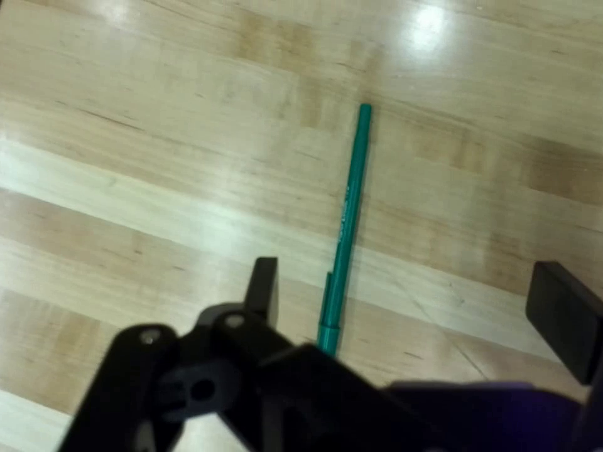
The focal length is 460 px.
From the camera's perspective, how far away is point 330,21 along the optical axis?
0.244 meters

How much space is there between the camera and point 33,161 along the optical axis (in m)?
0.264

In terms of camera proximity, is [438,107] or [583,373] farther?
[438,107]

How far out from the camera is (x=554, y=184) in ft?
0.735

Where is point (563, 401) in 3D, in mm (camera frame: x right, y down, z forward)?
(52, 35, 89)

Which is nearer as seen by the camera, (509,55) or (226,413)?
(226,413)

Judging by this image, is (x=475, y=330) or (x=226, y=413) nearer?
(x=226, y=413)

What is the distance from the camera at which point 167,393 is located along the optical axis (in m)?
0.104

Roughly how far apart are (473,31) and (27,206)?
258 millimetres

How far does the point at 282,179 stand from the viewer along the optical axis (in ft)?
0.799

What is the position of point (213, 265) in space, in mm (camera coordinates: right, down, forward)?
(-47, 21, 247)

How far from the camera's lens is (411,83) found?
23.6 centimetres

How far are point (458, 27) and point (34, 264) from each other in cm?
26.1

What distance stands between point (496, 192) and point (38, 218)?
246 mm

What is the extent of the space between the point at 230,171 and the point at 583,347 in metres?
0.180

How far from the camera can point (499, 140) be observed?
22.9 centimetres

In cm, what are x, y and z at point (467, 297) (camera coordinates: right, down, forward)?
(8.3, 3.6, 22.7)

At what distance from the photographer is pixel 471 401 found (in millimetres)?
89

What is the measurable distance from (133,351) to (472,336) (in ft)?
0.579

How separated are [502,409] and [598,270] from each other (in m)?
0.171

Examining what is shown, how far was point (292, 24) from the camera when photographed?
0.809ft
